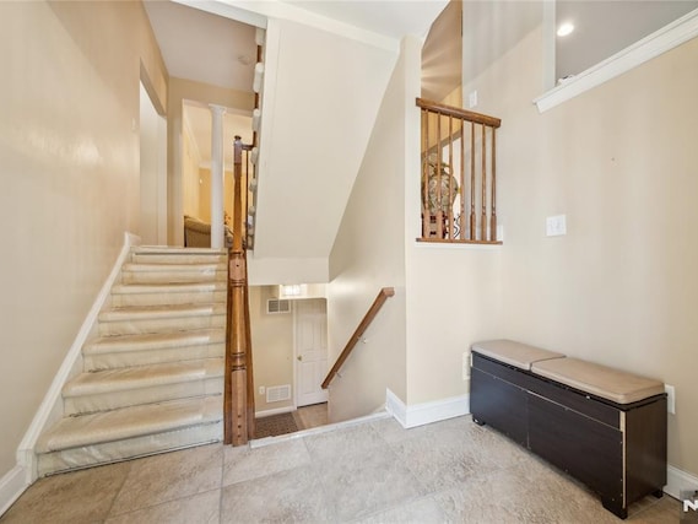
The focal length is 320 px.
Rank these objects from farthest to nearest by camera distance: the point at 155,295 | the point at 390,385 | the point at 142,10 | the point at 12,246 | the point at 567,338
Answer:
the point at 142,10 > the point at 155,295 > the point at 390,385 > the point at 567,338 > the point at 12,246

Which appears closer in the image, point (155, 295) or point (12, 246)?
point (12, 246)

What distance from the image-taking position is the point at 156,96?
13.4 ft

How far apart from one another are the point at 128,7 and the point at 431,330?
152 inches

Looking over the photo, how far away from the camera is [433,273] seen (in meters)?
2.04

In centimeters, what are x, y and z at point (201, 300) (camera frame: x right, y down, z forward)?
(-132, 34, 298)

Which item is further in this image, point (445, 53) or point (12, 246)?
point (445, 53)

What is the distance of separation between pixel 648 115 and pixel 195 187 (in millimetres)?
7355

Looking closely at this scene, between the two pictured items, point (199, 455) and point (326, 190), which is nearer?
point (199, 455)

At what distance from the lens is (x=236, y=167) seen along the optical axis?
3068 millimetres

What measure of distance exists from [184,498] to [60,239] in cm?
160

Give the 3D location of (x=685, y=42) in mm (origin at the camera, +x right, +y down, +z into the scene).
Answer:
(1465, -955, 1319)

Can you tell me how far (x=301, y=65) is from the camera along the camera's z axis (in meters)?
2.27

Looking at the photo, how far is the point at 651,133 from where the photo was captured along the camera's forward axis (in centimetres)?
144

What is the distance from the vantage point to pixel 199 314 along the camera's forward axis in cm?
269

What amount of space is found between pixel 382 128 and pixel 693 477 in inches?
101

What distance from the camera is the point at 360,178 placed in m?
2.88

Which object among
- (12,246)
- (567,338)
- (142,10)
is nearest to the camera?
(12,246)

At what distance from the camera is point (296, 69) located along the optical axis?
228 centimetres

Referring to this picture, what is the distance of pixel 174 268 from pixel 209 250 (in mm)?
451

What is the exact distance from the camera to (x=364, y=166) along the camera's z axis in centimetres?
277

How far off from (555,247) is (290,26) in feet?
7.15

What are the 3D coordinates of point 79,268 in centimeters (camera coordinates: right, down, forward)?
(-177, 4, 222)
